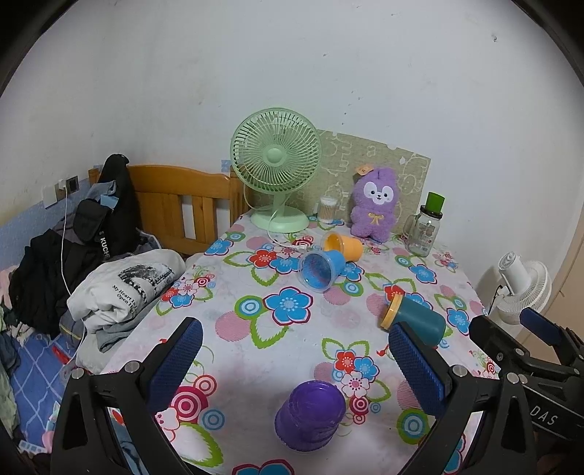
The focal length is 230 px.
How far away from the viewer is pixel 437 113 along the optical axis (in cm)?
49.8

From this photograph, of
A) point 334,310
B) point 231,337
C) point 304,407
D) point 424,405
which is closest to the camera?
point 424,405

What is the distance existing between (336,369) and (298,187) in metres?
0.43

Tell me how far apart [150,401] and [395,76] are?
81.0cm

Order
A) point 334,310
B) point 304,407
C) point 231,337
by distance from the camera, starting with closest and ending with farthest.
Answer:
point 304,407
point 231,337
point 334,310

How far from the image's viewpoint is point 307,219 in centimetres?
68.2

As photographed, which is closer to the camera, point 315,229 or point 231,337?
point 231,337

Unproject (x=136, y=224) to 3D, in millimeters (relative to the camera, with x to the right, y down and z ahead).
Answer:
(-704, -132, 818)

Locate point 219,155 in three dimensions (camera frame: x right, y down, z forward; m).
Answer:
(-0.256, -0.343, 0.695)

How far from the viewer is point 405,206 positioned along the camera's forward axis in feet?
2.22

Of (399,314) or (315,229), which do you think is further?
(315,229)

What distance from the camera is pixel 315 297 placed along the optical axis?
1.341 ft

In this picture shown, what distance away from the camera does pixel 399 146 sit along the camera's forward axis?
0.59 metres

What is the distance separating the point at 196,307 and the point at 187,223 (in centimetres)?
61.3

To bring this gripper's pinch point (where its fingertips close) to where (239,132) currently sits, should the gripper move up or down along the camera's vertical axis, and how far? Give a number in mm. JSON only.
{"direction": "up", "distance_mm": 319}

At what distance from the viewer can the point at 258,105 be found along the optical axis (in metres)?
0.59

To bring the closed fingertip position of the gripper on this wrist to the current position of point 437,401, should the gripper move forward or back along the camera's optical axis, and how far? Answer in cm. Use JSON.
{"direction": "back", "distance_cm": 7.6}

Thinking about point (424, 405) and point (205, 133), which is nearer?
point (424, 405)

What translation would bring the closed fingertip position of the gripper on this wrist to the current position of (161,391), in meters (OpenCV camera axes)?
(-0.050, 0.016, -0.069)

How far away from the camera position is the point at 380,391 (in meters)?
0.25

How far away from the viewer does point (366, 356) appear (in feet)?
0.99

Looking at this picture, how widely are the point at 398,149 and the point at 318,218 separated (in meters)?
0.35

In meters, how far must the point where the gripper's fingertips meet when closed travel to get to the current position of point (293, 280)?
0.31

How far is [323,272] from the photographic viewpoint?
440 millimetres

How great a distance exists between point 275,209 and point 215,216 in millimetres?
289

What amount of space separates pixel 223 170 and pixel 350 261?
53.0 centimetres

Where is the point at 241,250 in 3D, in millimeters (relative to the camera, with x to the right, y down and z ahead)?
(-124, -10, 517)
